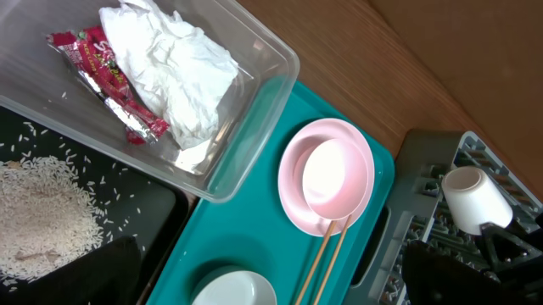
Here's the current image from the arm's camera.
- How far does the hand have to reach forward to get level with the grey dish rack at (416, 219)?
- About 11.3 inches along the axis.
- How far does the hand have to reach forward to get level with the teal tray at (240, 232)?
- About 9.2 inches along the axis.
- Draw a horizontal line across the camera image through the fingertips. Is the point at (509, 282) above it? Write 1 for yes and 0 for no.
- 0.
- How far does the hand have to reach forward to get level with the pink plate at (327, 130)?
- About 13.2 inches along the axis.
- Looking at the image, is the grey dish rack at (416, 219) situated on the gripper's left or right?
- Going by the photo, right.
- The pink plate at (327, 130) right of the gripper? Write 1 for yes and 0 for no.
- 1
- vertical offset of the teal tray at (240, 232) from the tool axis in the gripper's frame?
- Shift 8.1 inches down.
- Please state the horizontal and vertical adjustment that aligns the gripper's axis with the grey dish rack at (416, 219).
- Go 9.3 inches right and 8.8 inches down.
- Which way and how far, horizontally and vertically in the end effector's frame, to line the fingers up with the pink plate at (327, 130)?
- Shift 3.4 inches right and 3.4 inches down.
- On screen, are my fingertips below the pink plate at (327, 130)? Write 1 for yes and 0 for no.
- 1.
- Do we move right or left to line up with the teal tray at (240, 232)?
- Pretty sure it's left.
